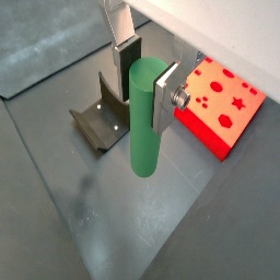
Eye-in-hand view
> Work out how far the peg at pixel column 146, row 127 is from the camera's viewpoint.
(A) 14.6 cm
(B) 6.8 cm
(A)
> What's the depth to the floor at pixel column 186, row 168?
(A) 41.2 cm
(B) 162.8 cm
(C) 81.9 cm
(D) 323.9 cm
(A)
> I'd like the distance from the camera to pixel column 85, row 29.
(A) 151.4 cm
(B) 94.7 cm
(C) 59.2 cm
(C)
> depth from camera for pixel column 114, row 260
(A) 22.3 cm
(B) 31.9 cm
(B)
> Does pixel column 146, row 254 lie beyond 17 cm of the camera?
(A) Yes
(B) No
(A)
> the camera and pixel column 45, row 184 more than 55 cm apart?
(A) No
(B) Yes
(A)
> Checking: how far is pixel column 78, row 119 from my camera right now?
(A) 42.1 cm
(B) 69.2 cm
(A)
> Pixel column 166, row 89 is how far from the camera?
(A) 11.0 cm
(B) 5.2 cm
(A)
